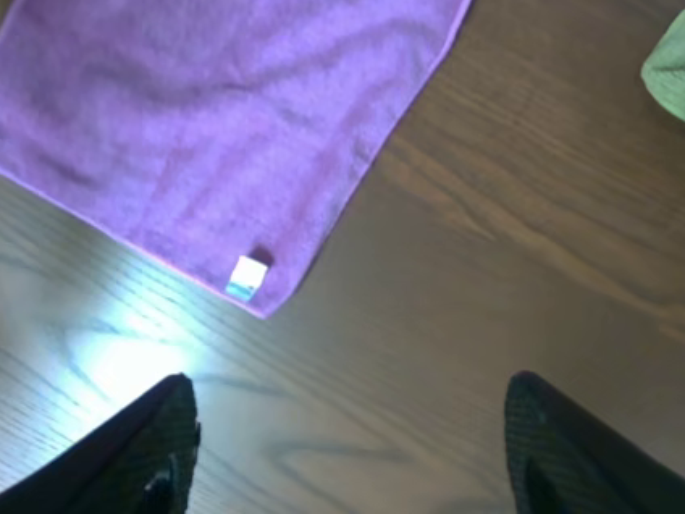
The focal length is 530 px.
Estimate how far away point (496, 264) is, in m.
0.396
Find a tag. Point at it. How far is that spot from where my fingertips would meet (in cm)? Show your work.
Where the fingertips would meet: pixel (343, 413), depth ≈ 9.5 cm
Tag: pixel (249, 270), depth ≈ 39.1 cm
Ahead = object depth − fingertip depth = 39.1 − 9.5 = 29.6 cm
Right of the fingertips ≈ -7.0 cm
Down from the fingertips ≈ 0.2 cm
Total distance = √(ahead² + right² + down²) = √(29.6² + (-7.0)² + 0.2²) = 30.4 cm
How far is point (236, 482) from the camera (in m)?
0.412
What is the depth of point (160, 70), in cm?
38.5
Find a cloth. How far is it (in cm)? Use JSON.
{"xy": [207, 67], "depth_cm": 38.4}
